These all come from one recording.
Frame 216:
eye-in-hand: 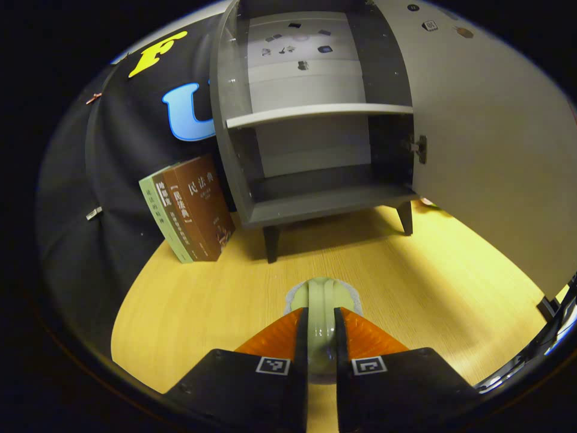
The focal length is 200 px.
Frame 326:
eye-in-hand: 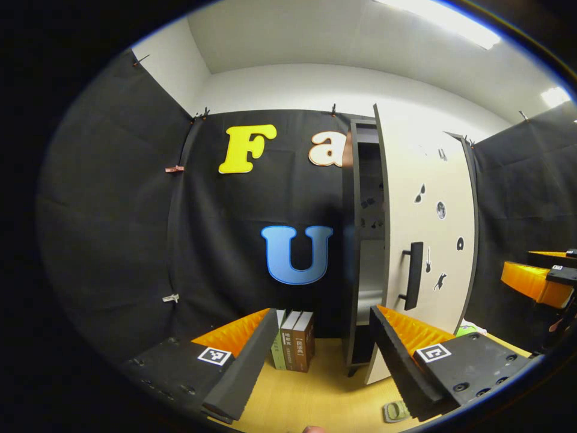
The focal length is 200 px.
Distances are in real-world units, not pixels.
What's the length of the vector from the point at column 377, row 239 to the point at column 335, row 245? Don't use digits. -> twenty centimetres
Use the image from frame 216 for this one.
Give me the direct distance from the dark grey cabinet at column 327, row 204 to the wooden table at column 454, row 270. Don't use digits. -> thirty-one centimetres
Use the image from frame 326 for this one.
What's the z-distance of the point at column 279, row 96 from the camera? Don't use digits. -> one hundred one centimetres
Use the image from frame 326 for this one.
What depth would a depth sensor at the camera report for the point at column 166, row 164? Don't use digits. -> seventy-seven centimetres
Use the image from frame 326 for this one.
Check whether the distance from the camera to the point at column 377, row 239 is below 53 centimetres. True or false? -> false
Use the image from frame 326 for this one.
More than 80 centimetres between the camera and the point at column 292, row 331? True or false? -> false
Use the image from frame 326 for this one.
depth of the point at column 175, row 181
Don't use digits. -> eighty-five centimetres
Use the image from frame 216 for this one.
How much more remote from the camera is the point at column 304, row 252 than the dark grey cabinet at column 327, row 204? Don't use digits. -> eight centimetres
